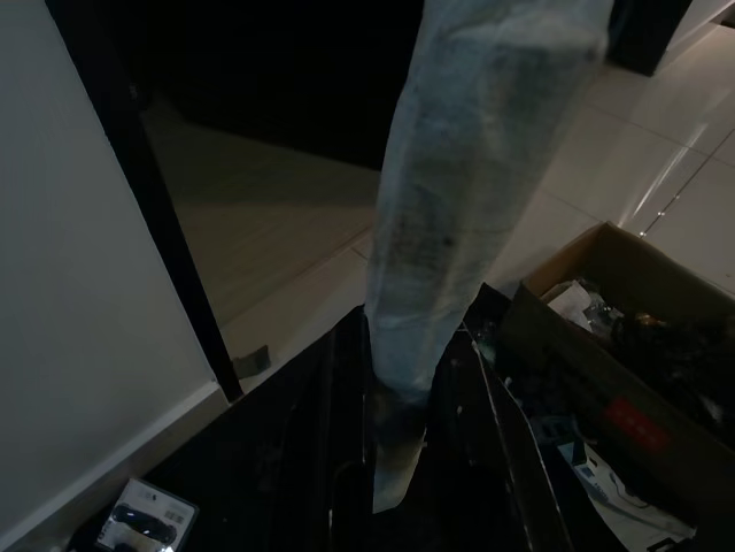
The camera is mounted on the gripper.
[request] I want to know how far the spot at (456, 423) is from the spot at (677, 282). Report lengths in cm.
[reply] approximately 93.0 cm
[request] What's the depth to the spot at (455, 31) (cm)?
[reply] approximately 7.5 cm
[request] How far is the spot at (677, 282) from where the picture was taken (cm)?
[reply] approximately 80.8 cm
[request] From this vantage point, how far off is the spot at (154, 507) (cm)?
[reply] approximately 71.9 cm
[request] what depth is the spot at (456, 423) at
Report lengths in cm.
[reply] approximately 6.6 cm
